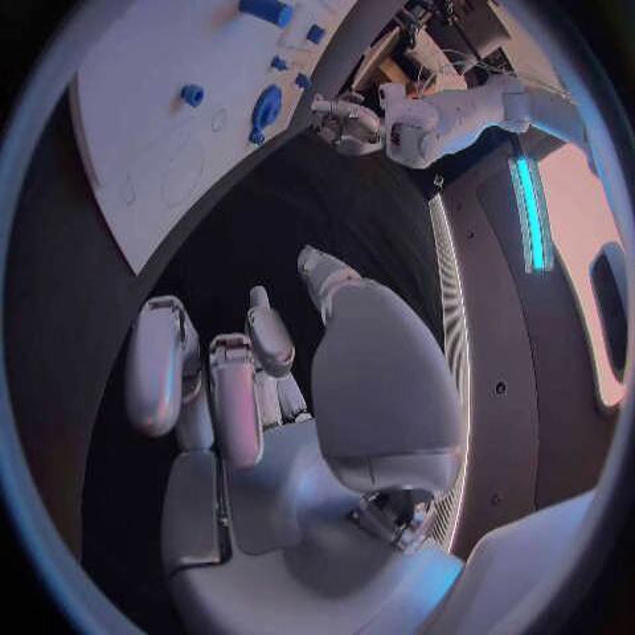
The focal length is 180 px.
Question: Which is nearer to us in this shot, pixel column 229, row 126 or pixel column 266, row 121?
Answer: The nearer to the camera, of pixel column 229, row 126 and pixel column 266, row 121, is pixel column 229, row 126.

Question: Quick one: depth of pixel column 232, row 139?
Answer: As far as I can tell, pixel column 232, row 139 is 18.1 cm from the camera.

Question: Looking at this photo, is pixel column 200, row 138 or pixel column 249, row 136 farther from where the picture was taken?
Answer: Of the pair pixel column 200, row 138 and pixel column 249, row 136, the one farther out is pixel column 249, row 136.

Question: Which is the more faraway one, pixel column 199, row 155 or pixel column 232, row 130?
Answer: Given pixel column 199, row 155 and pixel column 232, row 130, the farther one from the lens is pixel column 232, row 130.

